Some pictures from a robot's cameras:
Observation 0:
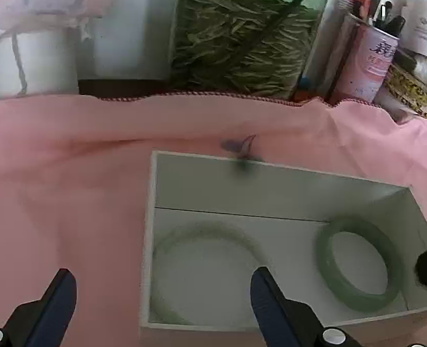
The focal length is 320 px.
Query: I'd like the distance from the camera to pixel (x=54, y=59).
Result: 7.6 inches
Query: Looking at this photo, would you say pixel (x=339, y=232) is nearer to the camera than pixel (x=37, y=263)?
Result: no
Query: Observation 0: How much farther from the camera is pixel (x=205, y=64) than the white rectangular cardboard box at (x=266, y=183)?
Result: 1.9 inches
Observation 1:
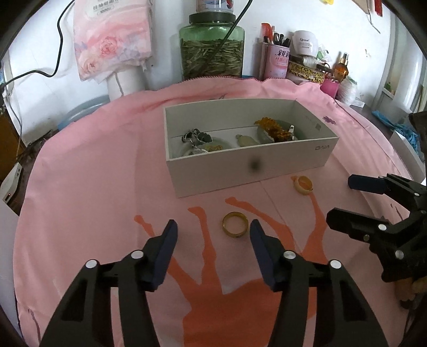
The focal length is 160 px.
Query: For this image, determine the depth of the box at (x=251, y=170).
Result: 5.7 inches
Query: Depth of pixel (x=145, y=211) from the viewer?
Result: 5.5 inches
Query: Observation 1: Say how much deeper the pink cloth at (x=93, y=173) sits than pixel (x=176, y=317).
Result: 3.1 inches
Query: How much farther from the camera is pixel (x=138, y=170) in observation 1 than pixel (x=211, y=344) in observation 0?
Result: 2.1 inches
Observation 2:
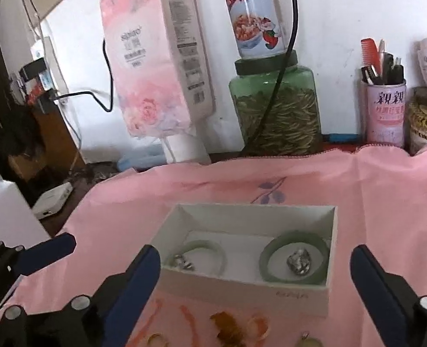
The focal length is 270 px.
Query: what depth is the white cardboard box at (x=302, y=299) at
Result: 7.1 inches
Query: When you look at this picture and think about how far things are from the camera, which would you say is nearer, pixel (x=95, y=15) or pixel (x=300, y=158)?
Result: pixel (x=300, y=158)
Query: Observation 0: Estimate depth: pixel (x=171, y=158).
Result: 6.7 inches
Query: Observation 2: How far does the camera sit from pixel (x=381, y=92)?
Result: 10.9 inches
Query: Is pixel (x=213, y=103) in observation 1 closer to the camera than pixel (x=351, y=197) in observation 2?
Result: yes
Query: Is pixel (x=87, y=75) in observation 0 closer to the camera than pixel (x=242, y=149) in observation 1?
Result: no
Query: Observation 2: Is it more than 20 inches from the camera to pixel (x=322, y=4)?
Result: no
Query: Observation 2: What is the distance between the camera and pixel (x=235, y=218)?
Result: 11.6 inches
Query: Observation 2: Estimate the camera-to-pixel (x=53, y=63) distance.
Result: 21.9 inches
